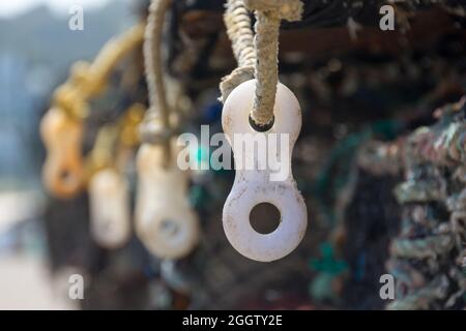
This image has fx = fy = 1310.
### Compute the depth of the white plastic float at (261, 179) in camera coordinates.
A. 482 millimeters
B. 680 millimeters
B

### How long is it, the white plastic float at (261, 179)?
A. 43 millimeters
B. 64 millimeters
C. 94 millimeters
C

